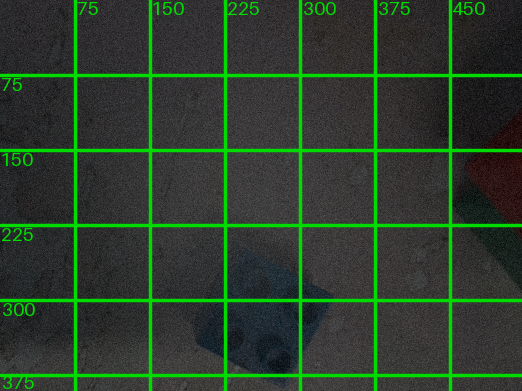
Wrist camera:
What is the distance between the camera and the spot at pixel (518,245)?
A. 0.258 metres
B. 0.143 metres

B

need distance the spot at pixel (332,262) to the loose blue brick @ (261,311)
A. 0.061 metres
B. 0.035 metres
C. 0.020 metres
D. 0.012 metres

B

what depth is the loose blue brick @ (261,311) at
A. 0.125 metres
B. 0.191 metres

A

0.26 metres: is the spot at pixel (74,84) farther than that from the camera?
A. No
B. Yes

A

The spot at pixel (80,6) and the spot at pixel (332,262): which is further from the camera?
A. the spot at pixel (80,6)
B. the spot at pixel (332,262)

B

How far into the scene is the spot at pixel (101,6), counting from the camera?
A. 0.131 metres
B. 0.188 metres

A

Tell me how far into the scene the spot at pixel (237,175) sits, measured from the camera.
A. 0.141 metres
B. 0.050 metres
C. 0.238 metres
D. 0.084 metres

A

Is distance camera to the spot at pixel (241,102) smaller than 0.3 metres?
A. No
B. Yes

B

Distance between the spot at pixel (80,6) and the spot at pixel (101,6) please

0.006 metres

